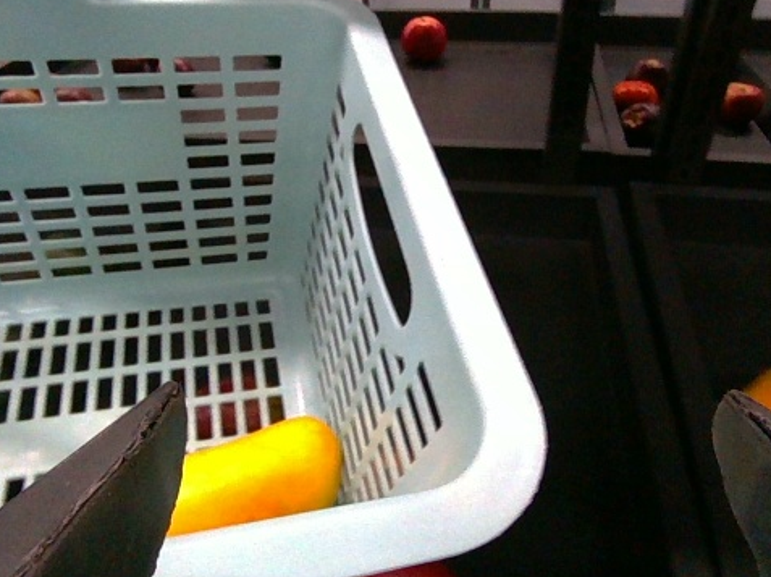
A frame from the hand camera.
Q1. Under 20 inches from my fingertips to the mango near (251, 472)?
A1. Yes.

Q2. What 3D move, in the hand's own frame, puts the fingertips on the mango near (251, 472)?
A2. 3.0 inches to the left; 6.6 inches down; 5.4 inches forward.

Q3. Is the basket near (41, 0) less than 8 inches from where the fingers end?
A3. No.

